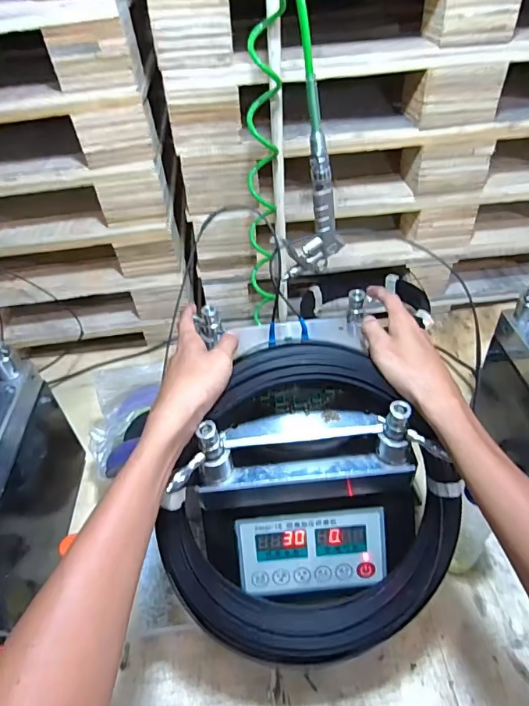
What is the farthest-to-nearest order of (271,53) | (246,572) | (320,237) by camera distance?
1. (271,53)
2. (320,237)
3. (246,572)

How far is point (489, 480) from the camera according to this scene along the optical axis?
0.355m

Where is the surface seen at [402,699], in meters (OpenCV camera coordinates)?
(0.151, 0.379, 0.500)

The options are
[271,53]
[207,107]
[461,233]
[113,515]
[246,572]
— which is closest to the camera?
[113,515]

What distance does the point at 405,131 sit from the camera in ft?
2.707

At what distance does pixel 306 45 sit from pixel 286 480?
432 millimetres

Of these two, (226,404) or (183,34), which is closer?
(226,404)

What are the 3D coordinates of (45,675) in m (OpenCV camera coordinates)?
(-0.124, 0.183, 0.259)

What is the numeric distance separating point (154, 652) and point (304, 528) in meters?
0.261

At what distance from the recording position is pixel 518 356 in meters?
0.577

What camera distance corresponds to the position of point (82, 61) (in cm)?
71.8

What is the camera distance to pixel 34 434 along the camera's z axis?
2.147 feet

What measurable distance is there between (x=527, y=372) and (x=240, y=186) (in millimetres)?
578

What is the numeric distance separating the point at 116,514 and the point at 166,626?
33.1 centimetres

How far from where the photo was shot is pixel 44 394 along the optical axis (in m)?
0.627

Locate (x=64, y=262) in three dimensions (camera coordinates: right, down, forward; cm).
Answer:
(-43.7, -19.7, 99.7)

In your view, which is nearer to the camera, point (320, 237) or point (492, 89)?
point (320, 237)

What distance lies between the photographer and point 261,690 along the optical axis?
512 mm

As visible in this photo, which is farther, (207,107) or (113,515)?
(207,107)

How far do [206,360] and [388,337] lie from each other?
0.571ft

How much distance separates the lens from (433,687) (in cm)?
50.4

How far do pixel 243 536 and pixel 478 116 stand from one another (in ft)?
2.631

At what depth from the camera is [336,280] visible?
3.500 ft
